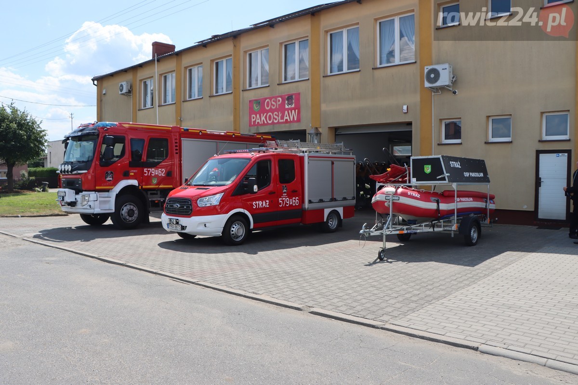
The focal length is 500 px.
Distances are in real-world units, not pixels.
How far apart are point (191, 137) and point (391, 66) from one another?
697 cm

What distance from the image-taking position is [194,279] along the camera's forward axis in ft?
26.4

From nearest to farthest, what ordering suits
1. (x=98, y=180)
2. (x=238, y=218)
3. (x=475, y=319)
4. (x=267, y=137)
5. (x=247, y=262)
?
(x=475, y=319) < (x=247, y=262) < (x=238, y=218) < (x=98, y=180) < (x=267, y=137)

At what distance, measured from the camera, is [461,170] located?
11000 mm

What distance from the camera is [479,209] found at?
11.9m

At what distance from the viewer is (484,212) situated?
1209 centimetres

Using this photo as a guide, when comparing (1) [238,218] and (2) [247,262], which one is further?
(1) [238,218]

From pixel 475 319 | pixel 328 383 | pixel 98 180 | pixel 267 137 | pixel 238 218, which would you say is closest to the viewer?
pixel 328 383

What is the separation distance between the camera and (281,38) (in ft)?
65.1

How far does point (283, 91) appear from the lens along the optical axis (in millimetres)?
19766

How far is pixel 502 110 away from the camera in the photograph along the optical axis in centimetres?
1410

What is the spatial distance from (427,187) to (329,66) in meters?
6.45

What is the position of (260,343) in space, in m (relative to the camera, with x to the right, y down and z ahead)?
(-0.29, 1.54, 5.04)

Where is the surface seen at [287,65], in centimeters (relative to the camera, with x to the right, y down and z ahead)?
(-5, -510, 1991)

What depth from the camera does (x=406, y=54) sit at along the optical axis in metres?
16.2

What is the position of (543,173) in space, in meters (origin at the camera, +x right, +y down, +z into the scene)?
(6.93, -0.53, 13.48)

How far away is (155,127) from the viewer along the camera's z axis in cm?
1520

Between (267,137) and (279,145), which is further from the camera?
(267,137)

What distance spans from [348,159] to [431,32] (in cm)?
478

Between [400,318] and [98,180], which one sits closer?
[400,318]

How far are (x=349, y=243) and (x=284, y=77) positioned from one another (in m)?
9.95

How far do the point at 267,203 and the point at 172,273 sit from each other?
162 inches

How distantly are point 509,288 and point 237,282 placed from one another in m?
4.07
